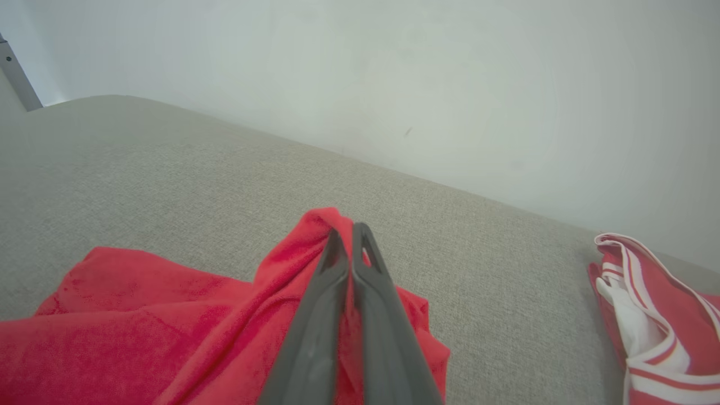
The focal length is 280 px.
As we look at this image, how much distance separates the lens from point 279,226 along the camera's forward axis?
248 mm

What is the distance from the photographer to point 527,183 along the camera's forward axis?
449 millimetres

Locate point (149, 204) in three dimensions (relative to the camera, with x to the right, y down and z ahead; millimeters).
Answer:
(-199, -18, 257)

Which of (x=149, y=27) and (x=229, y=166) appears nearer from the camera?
(x=229, y=166)

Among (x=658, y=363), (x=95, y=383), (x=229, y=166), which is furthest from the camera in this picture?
(x=229, y=166)

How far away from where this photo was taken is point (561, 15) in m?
0.329

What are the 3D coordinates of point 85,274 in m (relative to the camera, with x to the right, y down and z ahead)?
(-0.167, 0.031, 0.161)

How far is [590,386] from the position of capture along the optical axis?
0.535 ft

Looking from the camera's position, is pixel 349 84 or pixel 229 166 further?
pixel 349 84

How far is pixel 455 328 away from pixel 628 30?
1.374ft

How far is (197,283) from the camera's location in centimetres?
17.0

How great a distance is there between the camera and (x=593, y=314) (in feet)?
0.674

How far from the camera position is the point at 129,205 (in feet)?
0.831

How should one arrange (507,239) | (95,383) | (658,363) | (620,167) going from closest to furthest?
(95,383) → (658,363) → (507,239) → (620,167)

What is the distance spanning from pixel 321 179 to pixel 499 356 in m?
0.243

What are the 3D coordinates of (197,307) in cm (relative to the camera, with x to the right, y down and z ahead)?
(-8.9, 4.6, 14.8)

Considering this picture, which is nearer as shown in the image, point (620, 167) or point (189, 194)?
point (189, 194)

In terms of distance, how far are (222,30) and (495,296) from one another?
62.3 centimetres

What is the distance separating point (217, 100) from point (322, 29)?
0.293 meters

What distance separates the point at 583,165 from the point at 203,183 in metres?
0.516

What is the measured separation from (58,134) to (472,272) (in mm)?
563

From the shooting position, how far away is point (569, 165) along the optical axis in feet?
1.354

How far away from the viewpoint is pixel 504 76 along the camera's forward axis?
1.265 feet
